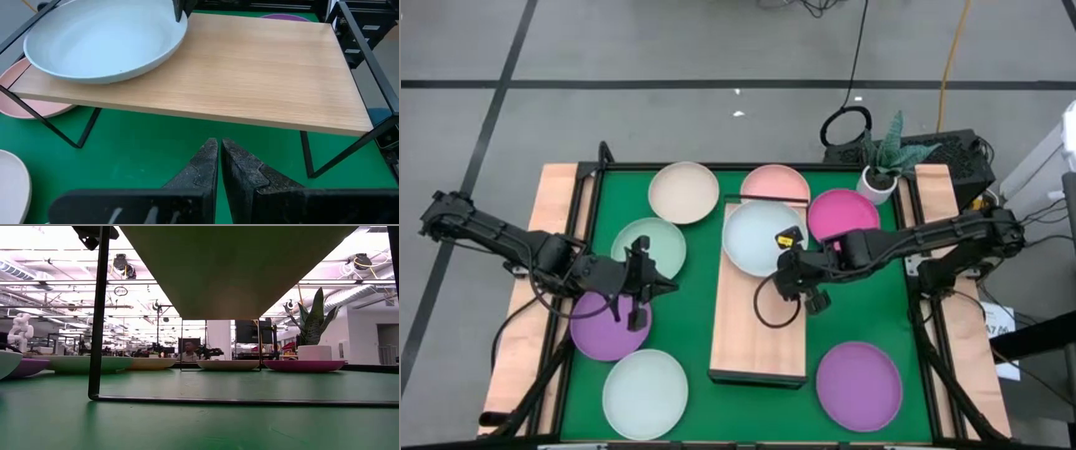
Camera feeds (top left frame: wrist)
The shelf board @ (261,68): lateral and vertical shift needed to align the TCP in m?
0.066 to the right, then 0.023 up
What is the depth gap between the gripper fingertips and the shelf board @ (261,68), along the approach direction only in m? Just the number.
0.161
